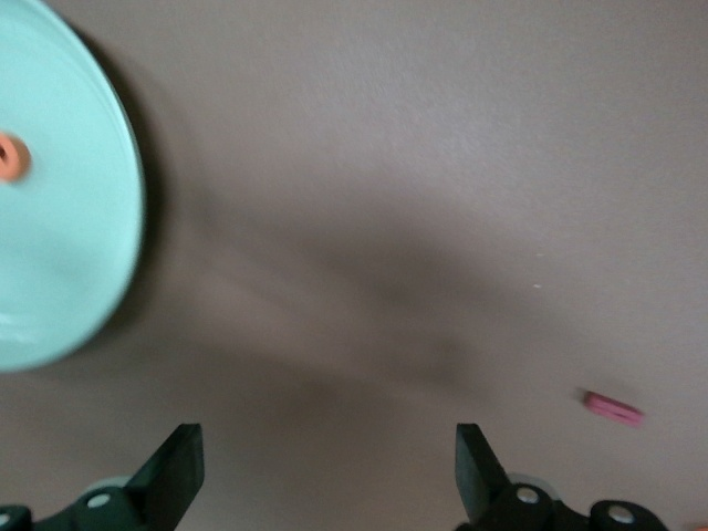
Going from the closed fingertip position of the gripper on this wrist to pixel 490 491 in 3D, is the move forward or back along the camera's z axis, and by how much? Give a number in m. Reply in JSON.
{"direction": "back", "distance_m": 0.051}

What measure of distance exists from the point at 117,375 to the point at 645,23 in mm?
323

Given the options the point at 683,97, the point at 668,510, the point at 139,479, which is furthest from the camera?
the point at 668,510

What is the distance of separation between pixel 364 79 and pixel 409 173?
0.049 m

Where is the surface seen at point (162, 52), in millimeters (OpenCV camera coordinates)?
(-96, -107, 208)

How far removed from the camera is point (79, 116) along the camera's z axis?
0.212 metres

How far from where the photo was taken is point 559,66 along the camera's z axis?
192mm

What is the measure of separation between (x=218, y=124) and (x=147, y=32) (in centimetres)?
5.4

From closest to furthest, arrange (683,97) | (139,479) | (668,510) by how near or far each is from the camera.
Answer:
1. (139,479)
2. (683,97)
3. (668,510)

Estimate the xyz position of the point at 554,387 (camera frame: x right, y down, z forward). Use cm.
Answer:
(10.5, 6.2, 22.6)

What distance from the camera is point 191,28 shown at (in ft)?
0.669

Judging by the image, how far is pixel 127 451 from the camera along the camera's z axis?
26.3cm

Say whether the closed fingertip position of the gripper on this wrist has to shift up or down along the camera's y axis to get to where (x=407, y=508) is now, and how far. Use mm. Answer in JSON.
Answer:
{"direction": "down", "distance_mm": 79}

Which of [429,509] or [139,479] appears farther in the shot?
[429,509]

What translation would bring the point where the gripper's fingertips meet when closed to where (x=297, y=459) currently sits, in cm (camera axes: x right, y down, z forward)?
(-2.5, 4.9, 8.8)

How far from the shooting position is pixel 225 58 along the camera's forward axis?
0.675 ft

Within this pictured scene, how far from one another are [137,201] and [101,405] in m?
0.138

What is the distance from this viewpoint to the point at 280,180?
21.6cm

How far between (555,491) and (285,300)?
0.609 feet

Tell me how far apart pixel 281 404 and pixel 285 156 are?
0.450 ft

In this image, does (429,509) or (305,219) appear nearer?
(305,219)

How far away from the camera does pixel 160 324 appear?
0.241 meters

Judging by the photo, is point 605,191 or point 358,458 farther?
point 358,458

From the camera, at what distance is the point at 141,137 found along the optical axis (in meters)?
0.218

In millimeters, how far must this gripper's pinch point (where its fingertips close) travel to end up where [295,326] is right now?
79

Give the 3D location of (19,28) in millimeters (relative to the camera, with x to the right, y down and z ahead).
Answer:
(-159, -114, 202)

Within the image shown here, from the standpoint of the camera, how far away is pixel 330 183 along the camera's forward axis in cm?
21.4
